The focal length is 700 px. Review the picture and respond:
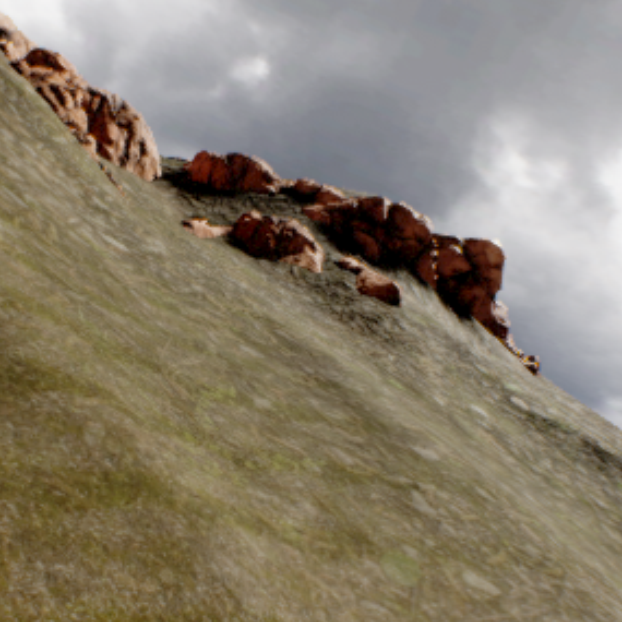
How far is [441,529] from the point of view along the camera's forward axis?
18.9 meters

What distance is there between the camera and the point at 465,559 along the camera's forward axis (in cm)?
1778

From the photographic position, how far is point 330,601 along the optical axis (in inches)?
499

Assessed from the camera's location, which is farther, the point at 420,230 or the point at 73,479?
the point at 420,230

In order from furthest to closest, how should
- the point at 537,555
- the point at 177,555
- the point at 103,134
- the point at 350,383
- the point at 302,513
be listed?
the point at 103,134
the point at 350,383
the point at 537,555
the point at 302,513
the point at 177,555

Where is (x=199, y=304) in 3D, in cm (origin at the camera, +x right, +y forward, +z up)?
(-468, 2824, 19)

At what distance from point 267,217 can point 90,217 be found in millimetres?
19598

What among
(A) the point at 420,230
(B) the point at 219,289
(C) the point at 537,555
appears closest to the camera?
(C) the point at 537,555

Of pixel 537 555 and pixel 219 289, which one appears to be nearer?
pixel 537 555

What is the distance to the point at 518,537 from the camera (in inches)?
827

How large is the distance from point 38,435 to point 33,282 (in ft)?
23.0

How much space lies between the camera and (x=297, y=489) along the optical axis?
659 inches

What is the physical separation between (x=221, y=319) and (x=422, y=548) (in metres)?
13.7

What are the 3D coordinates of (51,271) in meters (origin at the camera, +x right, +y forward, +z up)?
(-7.63, 19.60, 1.12)

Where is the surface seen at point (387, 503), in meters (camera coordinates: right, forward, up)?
(1.92, 18.75, -5.18)

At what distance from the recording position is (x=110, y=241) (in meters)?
28.8

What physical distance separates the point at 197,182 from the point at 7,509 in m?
51.4

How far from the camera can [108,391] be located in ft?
48.5

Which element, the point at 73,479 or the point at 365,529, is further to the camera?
the point at 365,529

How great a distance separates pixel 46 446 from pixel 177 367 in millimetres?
8076

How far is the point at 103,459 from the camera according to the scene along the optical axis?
12203mm

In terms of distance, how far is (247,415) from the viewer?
19666 mm

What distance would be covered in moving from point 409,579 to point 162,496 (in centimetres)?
641
